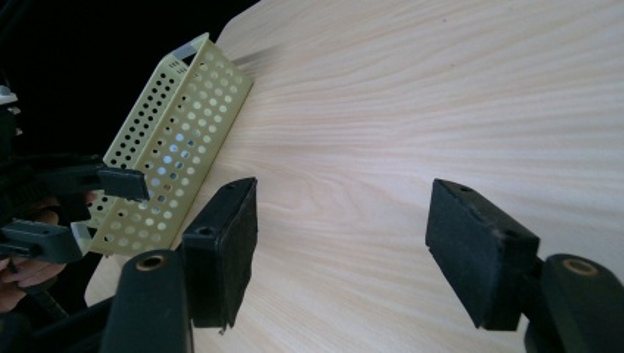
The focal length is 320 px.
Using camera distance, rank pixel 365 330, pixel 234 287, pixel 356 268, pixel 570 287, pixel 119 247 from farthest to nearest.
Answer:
pixel 119 247 → pixel 356 268 → pixel 365 330 → pixel 234 287 → pixel 570 287

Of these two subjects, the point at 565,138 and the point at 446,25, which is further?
the point at 446,25

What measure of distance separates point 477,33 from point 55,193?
33.8 centimetres

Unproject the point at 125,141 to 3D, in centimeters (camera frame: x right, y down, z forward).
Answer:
(-30.4, -5.6, 52.0)

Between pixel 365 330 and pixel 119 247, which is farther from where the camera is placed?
pixel 119 247

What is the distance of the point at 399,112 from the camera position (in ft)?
0.760

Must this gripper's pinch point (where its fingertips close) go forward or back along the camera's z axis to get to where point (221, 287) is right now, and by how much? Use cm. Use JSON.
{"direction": "back", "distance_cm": 4.3}

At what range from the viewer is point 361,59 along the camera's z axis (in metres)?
0.292

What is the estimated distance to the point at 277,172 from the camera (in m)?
0.305

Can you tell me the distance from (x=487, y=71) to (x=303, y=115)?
0.168 meters

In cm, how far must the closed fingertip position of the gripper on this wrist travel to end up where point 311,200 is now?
14.4

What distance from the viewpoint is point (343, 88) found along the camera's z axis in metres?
0.292

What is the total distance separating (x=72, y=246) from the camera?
190mm

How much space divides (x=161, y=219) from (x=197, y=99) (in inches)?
6.00

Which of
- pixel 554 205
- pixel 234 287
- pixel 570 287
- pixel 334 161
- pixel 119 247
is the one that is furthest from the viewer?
pixel 119 247

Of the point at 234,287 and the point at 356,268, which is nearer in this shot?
the point at 234,287

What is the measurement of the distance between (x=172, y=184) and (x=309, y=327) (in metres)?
0.259

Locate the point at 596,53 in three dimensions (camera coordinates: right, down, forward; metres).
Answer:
(0.142, -0.061, 0.158)

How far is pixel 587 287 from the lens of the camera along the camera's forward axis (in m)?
0.057

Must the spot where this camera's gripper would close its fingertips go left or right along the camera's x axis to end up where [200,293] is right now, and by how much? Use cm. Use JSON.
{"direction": "left", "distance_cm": 3.3}

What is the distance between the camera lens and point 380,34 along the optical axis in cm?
29.0

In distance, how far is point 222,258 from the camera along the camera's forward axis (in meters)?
0.069

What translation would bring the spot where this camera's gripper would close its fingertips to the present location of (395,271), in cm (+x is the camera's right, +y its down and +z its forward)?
(3.8, 4.7, 6.8)

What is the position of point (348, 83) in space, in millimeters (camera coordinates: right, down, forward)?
(33, -85, 291)

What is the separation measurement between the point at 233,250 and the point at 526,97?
176 millimetres

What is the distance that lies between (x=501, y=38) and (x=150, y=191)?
0.363m

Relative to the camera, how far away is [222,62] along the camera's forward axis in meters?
0.406
